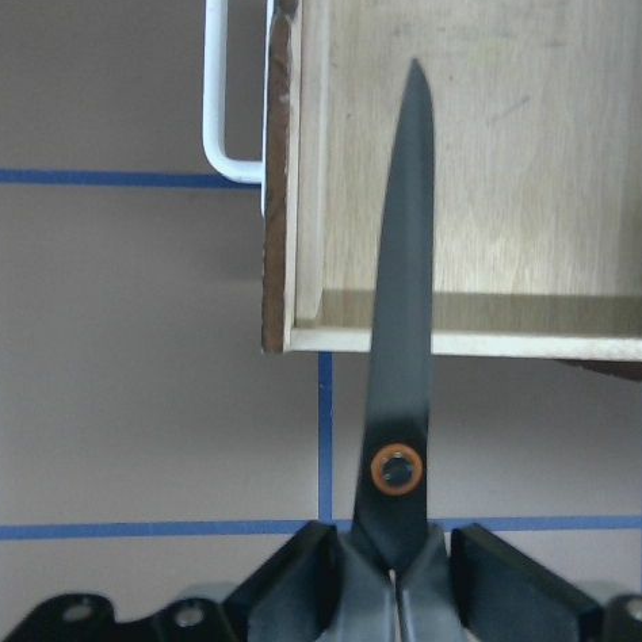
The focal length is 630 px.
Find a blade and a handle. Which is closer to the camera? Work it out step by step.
Blade: at (389, 526), depth ≈ 13.5 cm
Handle: at (239, 171), depth ≈ 29.7 cm
Depths: 13.5 < 29.7
Closer to the camera: blade
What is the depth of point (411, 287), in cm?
14.9
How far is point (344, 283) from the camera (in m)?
0.33
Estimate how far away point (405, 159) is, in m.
0.16
